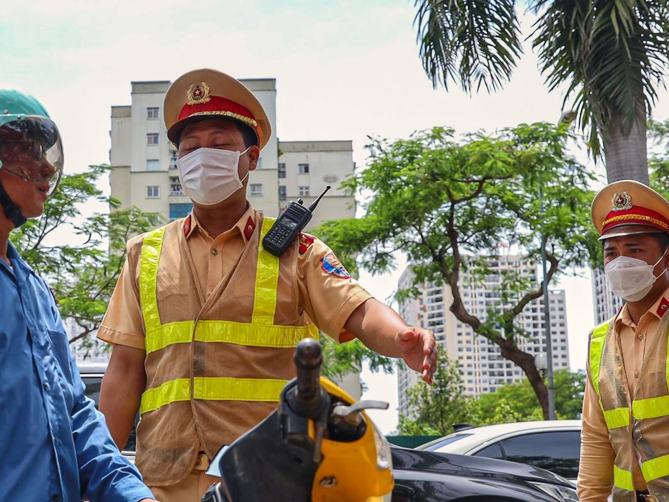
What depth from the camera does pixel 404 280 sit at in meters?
25.0

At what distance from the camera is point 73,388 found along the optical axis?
2503 millimetres

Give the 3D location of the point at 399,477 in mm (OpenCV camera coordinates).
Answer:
(371, 1296, 5906)

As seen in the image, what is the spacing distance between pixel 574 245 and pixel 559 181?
4.59 feet

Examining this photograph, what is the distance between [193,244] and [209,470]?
1.30 meters

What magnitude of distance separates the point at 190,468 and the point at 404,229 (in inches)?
821

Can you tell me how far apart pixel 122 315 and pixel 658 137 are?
2191cm

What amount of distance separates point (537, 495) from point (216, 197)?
362 cm

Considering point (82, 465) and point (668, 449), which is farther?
point (668, 449)

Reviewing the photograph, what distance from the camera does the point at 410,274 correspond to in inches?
962

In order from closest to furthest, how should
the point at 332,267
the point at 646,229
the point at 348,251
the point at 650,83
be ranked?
the point at 332,267 → the point at 646,229 → the point at 650,83 → the point at 348,251

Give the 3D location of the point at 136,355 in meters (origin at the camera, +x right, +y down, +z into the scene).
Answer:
(-0.61, 0.32, 3.13)

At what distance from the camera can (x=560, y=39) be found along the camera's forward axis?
43.6ft

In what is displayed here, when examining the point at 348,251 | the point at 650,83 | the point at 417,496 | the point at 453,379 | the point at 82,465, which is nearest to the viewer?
the point at 82,465

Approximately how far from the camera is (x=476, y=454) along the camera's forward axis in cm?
776

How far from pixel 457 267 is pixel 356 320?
2083 centimetres

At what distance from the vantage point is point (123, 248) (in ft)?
82.1

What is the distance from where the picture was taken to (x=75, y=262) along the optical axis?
2284cm

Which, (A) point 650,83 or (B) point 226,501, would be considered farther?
(A) point 650,83

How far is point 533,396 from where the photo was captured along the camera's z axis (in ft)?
187

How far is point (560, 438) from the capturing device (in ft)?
26.5

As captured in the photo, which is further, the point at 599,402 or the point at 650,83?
the point at 650,83

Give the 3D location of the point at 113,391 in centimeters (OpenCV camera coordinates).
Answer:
(-68, 43, 312)
